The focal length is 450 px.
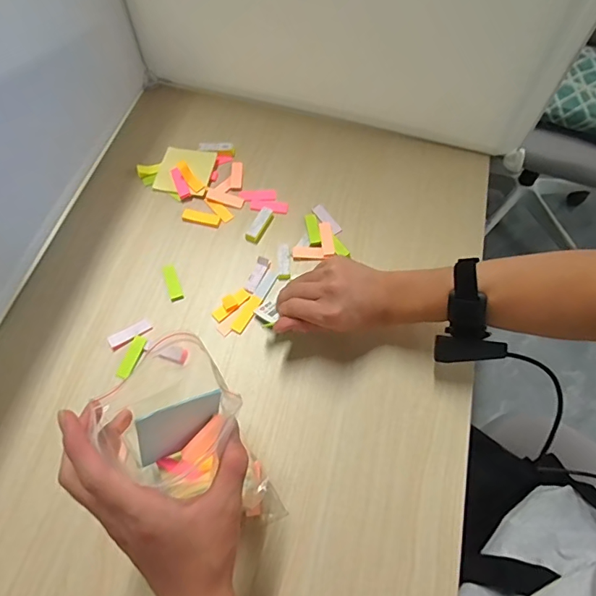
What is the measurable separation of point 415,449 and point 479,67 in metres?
0.490

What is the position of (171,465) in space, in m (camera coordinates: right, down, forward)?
(-0.117, 0.155, 0.417)

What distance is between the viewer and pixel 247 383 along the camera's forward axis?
506 mm

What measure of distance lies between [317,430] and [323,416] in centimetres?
1.6

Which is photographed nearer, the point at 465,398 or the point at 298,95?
the point at 465,398

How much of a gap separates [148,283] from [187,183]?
0.507 ft

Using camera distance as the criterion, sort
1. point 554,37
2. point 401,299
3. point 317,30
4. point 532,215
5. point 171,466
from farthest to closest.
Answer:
point 532,215 > point 317,30 > point 554,37 > point 401,299 > point 171,466

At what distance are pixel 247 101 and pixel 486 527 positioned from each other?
67.1cm

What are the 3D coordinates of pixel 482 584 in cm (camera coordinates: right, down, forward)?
(19.7, 30.6, 47.9)

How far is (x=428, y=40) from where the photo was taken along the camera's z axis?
601 mm

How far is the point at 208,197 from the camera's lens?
616 millimetres

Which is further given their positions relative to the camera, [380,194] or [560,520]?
[380,194]

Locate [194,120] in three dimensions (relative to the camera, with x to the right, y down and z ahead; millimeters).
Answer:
(-160, -274, 693)

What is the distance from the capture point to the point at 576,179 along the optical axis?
1.048 meters

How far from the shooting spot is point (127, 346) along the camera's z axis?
52.4 centimetres

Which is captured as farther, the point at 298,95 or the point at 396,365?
the point at 298,95

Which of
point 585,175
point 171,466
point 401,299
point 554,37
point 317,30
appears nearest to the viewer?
point 171,466

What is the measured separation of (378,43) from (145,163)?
1.210 feet

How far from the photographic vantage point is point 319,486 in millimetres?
458

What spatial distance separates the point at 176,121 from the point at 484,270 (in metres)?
0.507

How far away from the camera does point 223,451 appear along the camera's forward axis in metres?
0.321

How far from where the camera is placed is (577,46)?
515 millimetres

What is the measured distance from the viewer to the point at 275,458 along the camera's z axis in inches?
18.48
